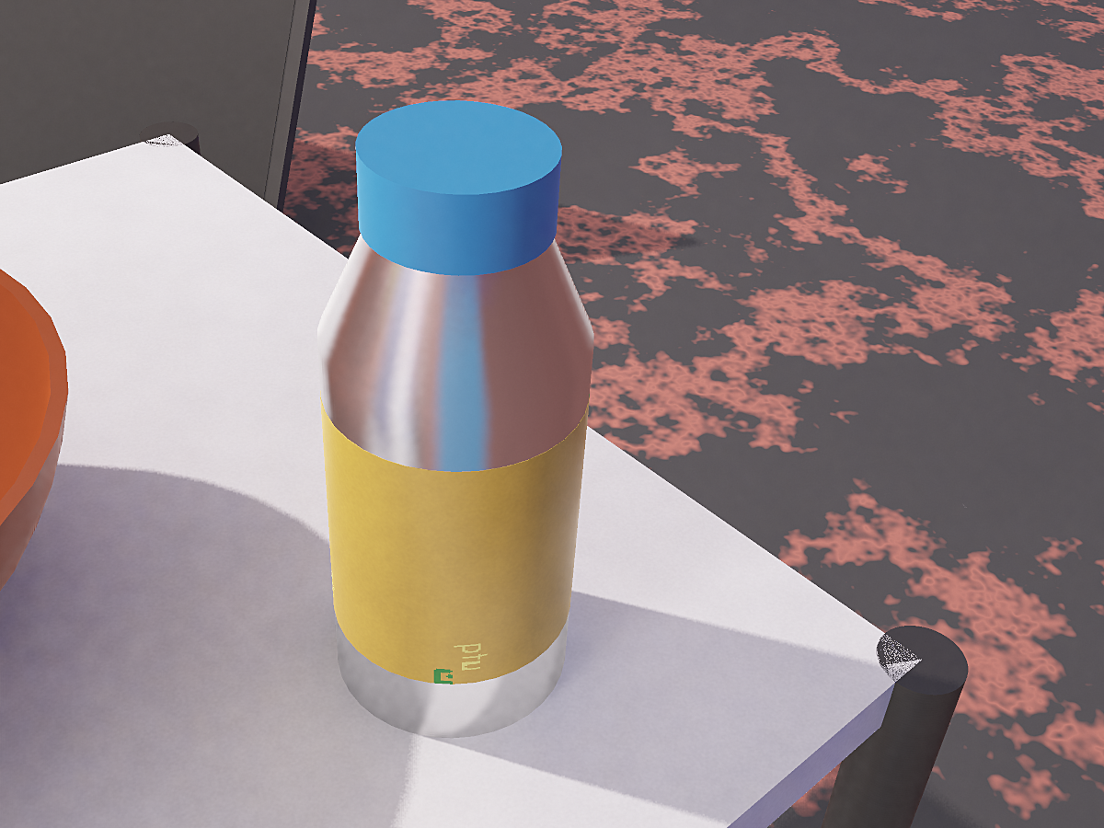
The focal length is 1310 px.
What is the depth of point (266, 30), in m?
0.745
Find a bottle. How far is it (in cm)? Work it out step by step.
Pixel: (454, 421)
Edges: (322, 419), (587, 419)
Size in pixels = 587 - 322 = 265 px
True size ≈ 4.2 cm
Depth = focal length * true size / size in pixels = 1310 * 4.2 / 265 = 20.8 cm
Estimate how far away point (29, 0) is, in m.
0.791
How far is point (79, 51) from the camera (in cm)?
78.6
